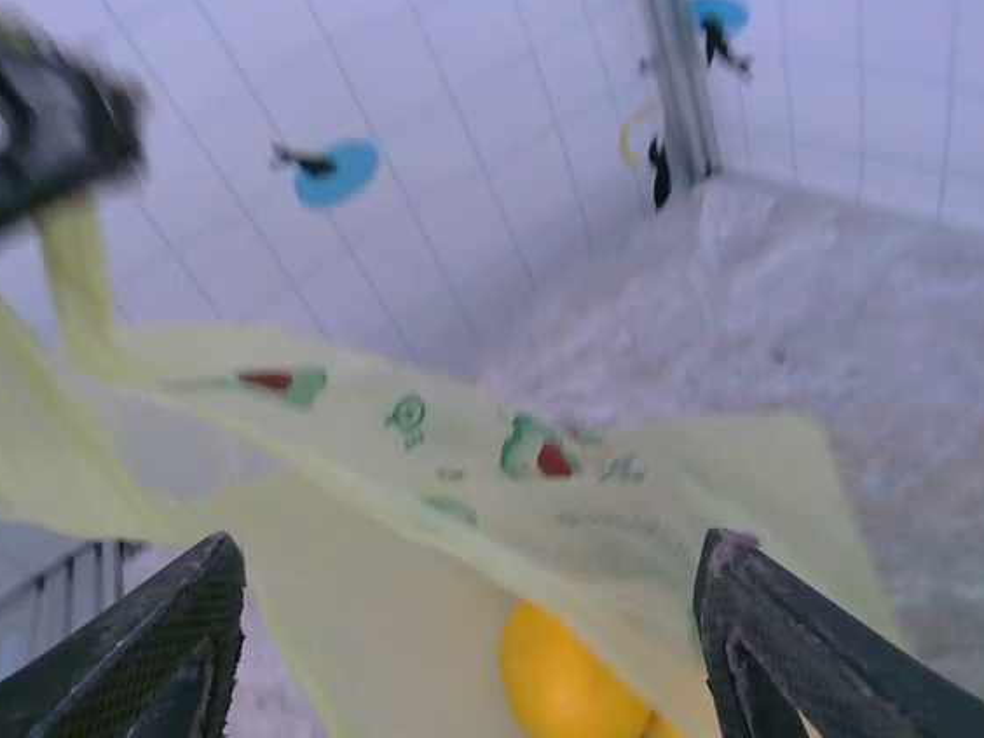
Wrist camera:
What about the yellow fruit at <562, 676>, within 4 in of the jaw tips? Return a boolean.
false

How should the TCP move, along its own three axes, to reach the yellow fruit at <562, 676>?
right by 1.8 in, down by 8.3 in, forward by 5.5 in

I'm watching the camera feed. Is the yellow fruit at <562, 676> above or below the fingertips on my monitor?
below

